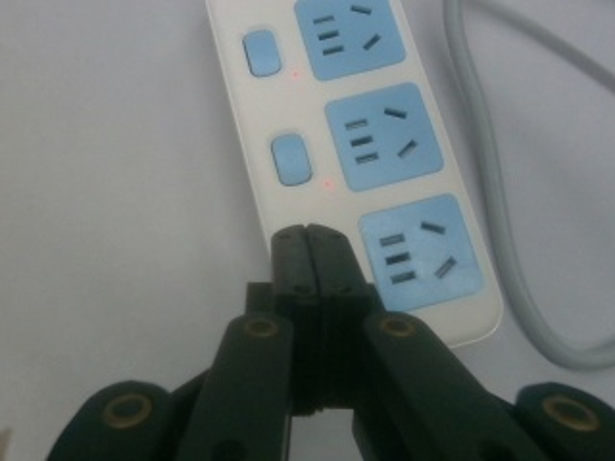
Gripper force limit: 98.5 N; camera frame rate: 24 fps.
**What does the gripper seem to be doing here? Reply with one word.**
Pressing

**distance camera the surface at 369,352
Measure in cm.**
6.9 cm

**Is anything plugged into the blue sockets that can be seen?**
No, the visible sockets are all empty.

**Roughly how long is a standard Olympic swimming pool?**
50 metres

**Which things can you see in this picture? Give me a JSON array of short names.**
["power strip", "grey cable", "black gripper", "pale surface"]

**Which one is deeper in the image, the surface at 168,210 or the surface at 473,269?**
the surface at 168,210

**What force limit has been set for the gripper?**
98.5 N

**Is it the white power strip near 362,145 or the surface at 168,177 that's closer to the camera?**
the white power strip near 362,145

